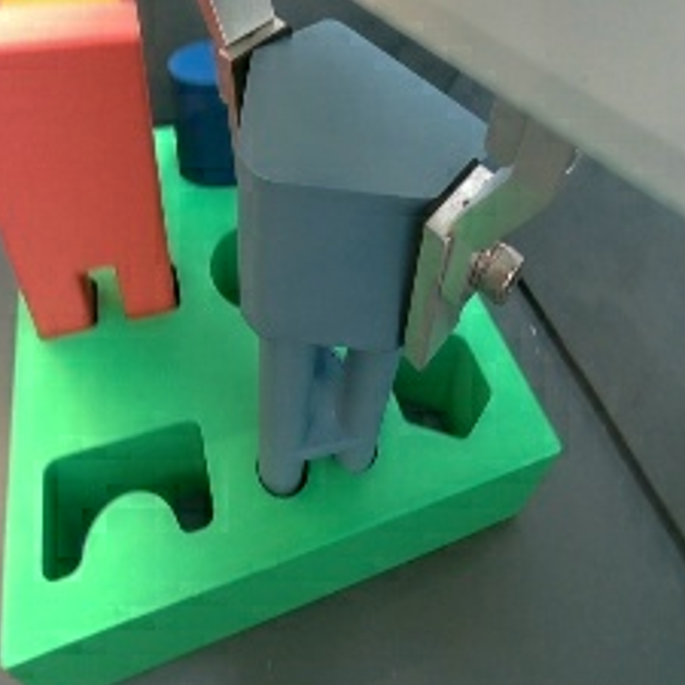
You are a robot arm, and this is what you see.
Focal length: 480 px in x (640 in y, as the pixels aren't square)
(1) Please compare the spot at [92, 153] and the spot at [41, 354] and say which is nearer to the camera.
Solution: The spot at [92, 153]
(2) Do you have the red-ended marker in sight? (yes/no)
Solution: No
